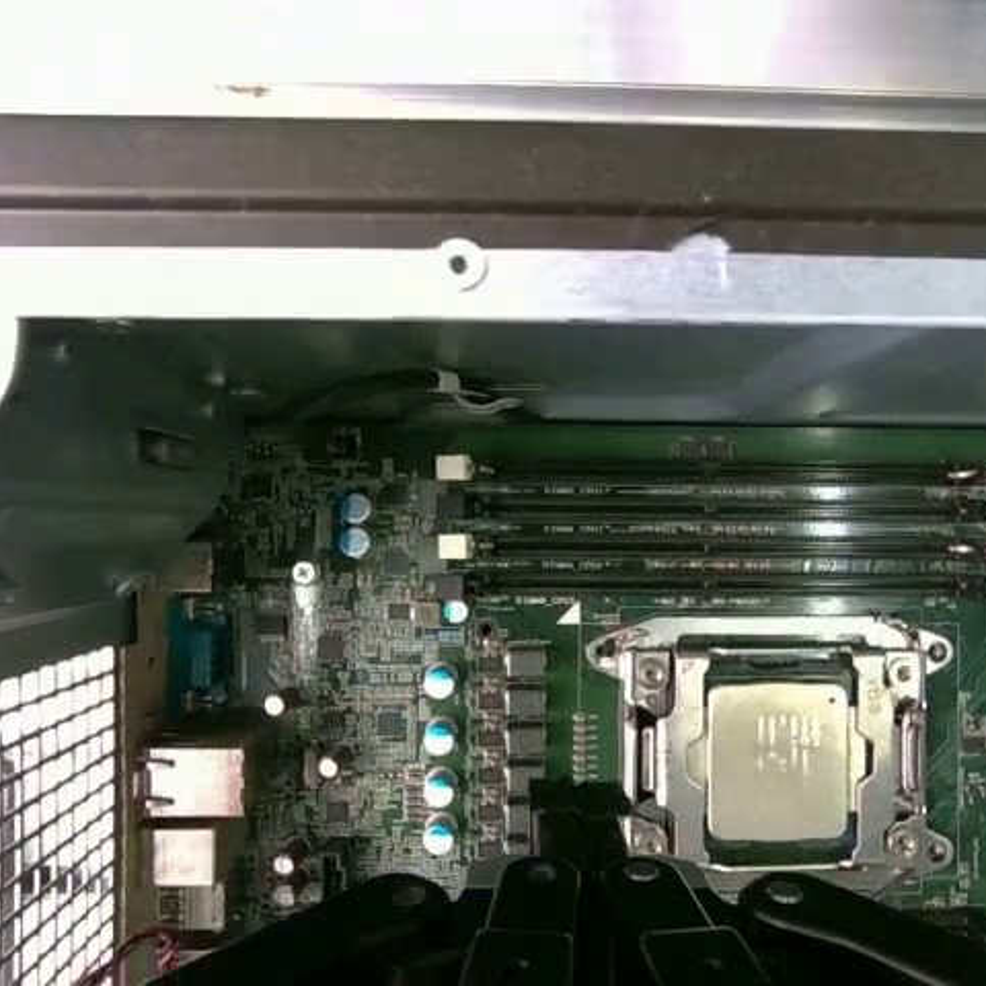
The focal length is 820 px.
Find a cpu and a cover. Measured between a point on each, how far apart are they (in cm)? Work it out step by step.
Cpu: at (779, 765), depth ≈ 21.7 cm
Cover: at (658, 756), depth ≈ 21.8 cm
Gap in the image plane ≈ 3.3 cm
Depth gap = 21.8 − 21.7 = 0.1 cm
Distance = √(gap in the image plane² + depth gap²) = √(3.3² + 0.1²) = 3.3 cm
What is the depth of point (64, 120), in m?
0.075
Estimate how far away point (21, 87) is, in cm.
24.3
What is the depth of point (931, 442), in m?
0.226
